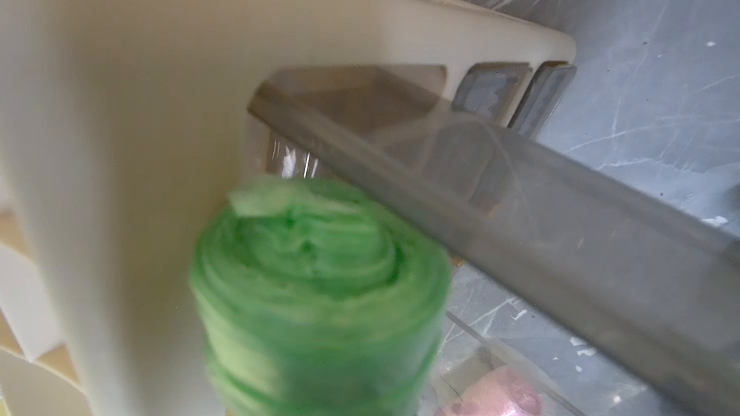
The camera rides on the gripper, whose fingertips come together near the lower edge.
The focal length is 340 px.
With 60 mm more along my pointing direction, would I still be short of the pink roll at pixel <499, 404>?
Yes
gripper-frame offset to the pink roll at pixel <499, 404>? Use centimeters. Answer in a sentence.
Measured from the fingertips in the tool frame, the pink roll at pixel <499, 404> lies 13.7 cm right, 14.9 cm down and 11.4 cm forward.
